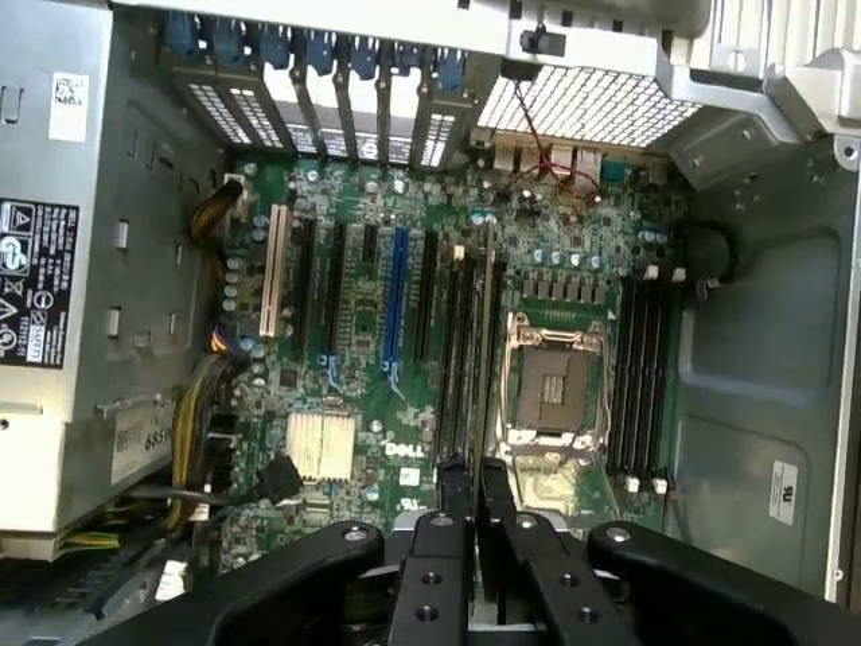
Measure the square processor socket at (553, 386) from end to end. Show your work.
Physical size ≈ 5.7 cm
Edge pixels: (550, 431), (556, 350)
Apparent size = sqrt((556 - 550)^2 + (431 - 350)^2) = 81 px
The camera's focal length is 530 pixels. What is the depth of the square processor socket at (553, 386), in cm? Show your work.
Distance = focal length * physical size / apparent size = 530 * 5.7 / 81 = 37.3 cm
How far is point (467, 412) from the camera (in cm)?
36.4
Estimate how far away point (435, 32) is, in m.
0.215
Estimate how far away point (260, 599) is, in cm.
8.2
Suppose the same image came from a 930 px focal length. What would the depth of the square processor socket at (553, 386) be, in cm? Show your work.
Distance = focal length * physical size / apparent size = 930 * 5.7 / 81 = 65.4 cm
